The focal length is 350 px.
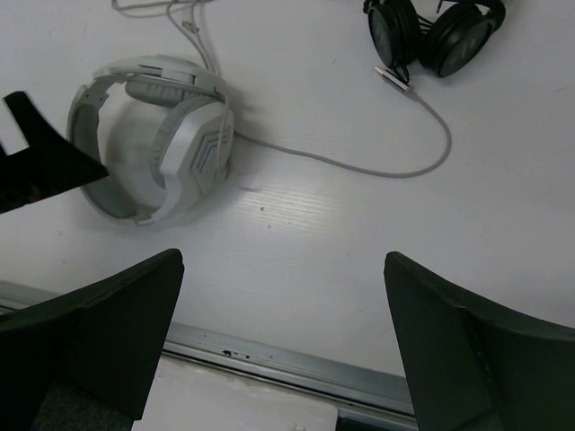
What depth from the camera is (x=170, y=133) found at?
34.9cm

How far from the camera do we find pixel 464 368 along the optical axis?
78 millimetres

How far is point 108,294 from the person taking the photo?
0.305ft

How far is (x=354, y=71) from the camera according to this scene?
40.9cm

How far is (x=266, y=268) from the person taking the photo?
41.7cm

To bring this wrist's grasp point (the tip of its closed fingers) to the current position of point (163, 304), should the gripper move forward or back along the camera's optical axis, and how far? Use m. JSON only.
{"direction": "back", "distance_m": 0.020}

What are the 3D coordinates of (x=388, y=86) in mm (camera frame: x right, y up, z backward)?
(106, 144, -399)

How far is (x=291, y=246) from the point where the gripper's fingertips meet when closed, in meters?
0.26

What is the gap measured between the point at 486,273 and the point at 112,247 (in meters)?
0.46

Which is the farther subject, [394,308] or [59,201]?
[59,201]

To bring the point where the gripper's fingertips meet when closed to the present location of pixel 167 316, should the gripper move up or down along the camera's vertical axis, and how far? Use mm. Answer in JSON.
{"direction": "down", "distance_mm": 20}

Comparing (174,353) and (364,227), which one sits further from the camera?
(174,353)

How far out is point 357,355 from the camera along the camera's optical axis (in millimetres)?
384

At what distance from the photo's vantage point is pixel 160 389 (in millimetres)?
430

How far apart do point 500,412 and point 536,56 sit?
41.7cm

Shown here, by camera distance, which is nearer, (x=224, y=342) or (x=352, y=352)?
(x=352, y=352)

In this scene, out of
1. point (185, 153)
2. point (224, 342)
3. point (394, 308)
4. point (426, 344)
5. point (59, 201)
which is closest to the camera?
point (426, 344)

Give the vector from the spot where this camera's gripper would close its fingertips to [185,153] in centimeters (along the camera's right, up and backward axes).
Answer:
(-10.3, 7.7, -19.9)

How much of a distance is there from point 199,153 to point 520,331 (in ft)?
1.10

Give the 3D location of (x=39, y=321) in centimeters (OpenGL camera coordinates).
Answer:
(-5.3, -2.3, -7.2)

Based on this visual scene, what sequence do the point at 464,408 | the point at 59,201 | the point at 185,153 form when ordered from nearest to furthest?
the point at 464,408
the point at 185,153
the point at 59,201

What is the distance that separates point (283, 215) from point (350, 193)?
0.08m

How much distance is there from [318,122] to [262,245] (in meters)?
0.16

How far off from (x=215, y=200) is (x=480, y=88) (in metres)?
0.33

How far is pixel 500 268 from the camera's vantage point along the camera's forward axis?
0.36 meters

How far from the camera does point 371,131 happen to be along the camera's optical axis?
1.310ft

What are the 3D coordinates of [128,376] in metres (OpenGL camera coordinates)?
(-0.049, -0.048, -0.103)
